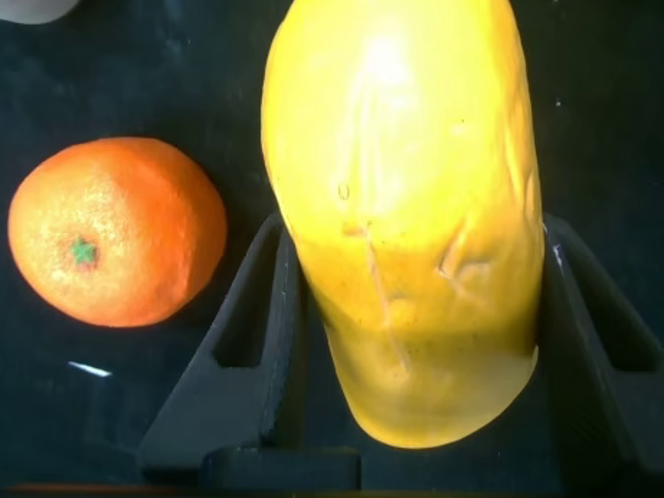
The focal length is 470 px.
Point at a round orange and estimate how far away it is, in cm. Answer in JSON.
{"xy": [117, 232], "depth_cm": 15.9}
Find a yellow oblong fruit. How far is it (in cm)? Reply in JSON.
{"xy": [399, 196], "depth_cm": 9.0}
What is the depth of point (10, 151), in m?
0.203
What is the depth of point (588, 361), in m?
0.089
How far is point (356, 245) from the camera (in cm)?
9.6
